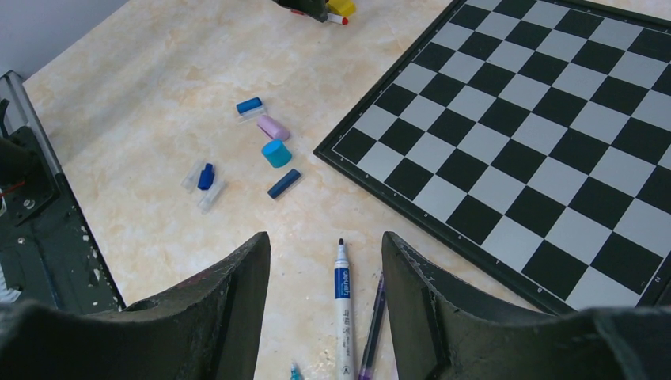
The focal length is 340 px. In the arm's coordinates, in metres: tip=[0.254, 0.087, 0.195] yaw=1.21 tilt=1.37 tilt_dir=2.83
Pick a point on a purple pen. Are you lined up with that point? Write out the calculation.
Purple pen: at (376, 324)
Spot straight below the gripper: (376, 307)
Error right in the picture ~ -0.001 m
Error up in the picture ~ -0.013 m
Picture right, in the arm's axes = (cos(yaw), sin(yaw)) = (cos(1.21), sin(1.21)) = (0.353, 0.936)
Picture up, in the arm's axes = (-sin(yaw), cos(yaw)) = (-0.936, 0.353)
Move = error right * picture right + error up * picture up = -0.001 * (0.353, 0.936) + (-0.013) * (-0.936, 0.353) = (0.012, -0.006) m
Goal = tip + move = (0.254, 0.087) + (0.012, -0.006) = (0.266, 0.081) m
Distance to move = sqrt(0.012**2 + (-0.006)**2) = 0.013 m
Lined up (within 0.02 m)? 0.013 < 0.02, so yes
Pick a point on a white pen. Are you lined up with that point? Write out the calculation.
White pen: at (343, 285)
Spot straight below the gripper: (376, 307)
Error right in the picture ~ -0.028 m
Error up in the picture ~ 0.020 m
Picture right, in the arm's axes = (cos(yaw), sin(yaw)) = (cos(1.21), sin(1.21)) = (0.353, 0.936)
Picture up, in the arm's axes = (-sin(yaw), cos(yaw)) = (-0.936, 0.353)
Move = error right * picture right + error up * picture up = -0.028 * (0.353, 0.936) + 0.020 * (-0.936, 0.353) = (-0.029, -0.019) m
Goal = tip + move = (0.254, 0.087) + (-0.029, -0.019) = (0.225, 0.068) m
Distance to move = sqrt((-0.029)**2 + (-0.019)**2) = 0.035 m
Lined up (within 0.02 m)? 0.035 >= 0.02, so no
